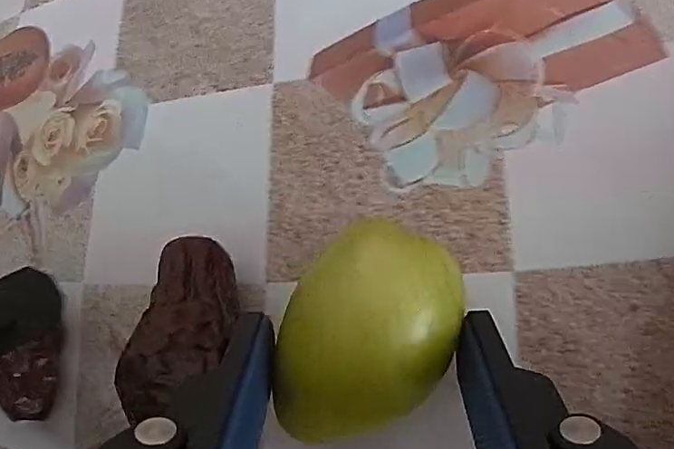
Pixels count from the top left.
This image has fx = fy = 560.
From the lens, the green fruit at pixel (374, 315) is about 11 cm away.
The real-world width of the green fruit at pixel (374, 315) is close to 4 cm.
